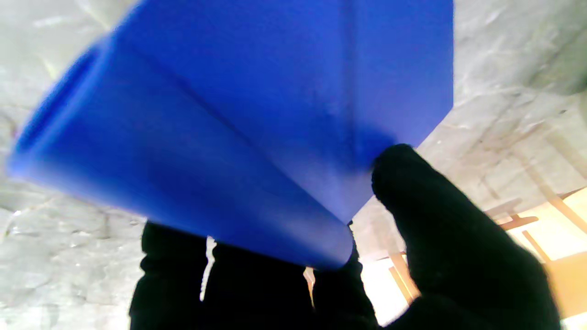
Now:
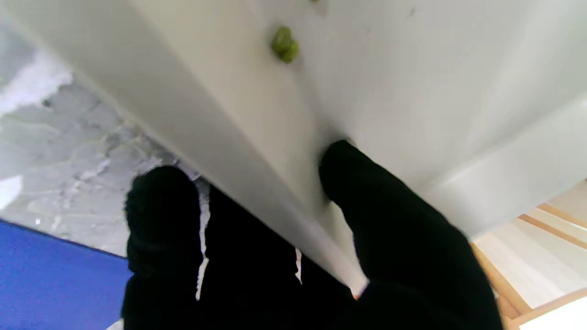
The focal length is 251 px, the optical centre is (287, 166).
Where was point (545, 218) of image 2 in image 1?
out of view
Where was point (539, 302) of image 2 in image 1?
out of view
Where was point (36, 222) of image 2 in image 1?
out of view
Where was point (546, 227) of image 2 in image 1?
out of view
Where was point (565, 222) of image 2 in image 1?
out of view
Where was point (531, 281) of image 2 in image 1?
out of view
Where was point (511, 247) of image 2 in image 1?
out of view
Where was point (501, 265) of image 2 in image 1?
out of view
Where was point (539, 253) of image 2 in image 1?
out of view
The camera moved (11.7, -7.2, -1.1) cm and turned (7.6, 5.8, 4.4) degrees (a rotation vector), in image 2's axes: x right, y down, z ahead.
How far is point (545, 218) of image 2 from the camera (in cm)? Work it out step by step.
In image 1: out of view, so can't triangulate
Depth by eye ≈ 33.7 cm
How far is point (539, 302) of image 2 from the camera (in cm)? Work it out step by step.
In image 1: out of view, so can't triangulate
Depth by eye ≈ 28.1 cm
